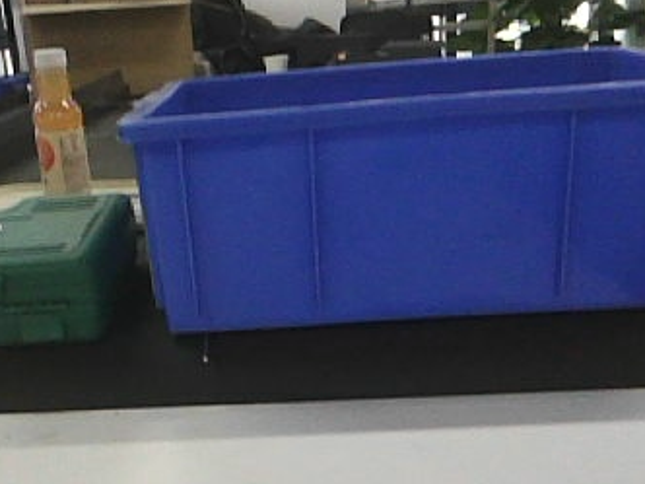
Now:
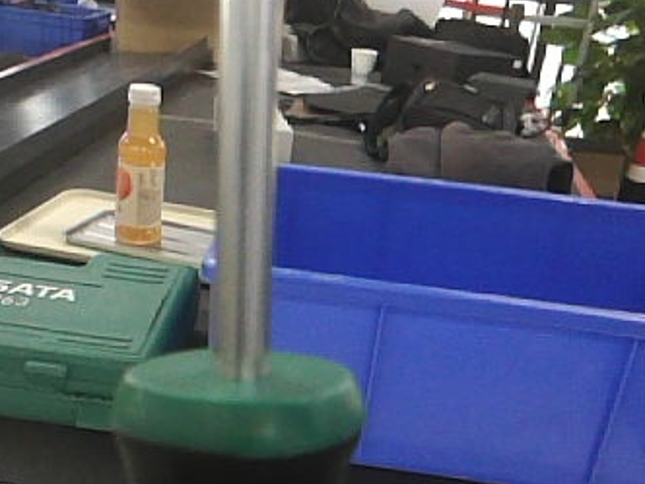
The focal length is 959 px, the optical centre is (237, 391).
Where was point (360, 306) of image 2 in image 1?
[288, 143]
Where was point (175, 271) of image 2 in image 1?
[105, 197]
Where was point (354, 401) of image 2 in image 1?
moved
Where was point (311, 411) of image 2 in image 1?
moved
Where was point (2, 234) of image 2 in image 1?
out of view
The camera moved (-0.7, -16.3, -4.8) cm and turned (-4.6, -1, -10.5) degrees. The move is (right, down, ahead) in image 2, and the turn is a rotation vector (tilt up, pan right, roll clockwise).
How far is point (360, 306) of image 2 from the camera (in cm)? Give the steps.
Same point in image 1: (288, 143)
Lens distortion: small
With the camera's turn undone = (288, 143) rotated by (4.6, 1, 10.5) degrees = (359, 74)
Parallax in y = 74 - 306 = -232 px
Pixels from centre = 74 - 391 = -317 px
Depth = (focal length × move down - pixels from centre × move ahead) / parallax = (959 × (-16.3) - (-317) × (-4.8)) / (-232) = (-15631.7 - 1521.6) / (-232) = -17153.3 / (-232) = 73.9 cm
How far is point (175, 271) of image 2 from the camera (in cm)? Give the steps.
Same point in image 1: (105, 197)
Lens distortion: small
With the camera's turn undone = (105, 197) rotated by (4.6, 1, 10.5) degrees = (165, 96)
Parallax in y = 96 - 271 = -175 px
Pixels from centre = 96 - 391 = -295 px
Depth = (focal length × move down - pixels from centre × move ahead) / parallax = (959 × (-16.3) - (-295) × (-4.8)) / (-175) = (-15631.7 - 1416) / (-175) = -17047.7 / (-175) = 97.4 cm
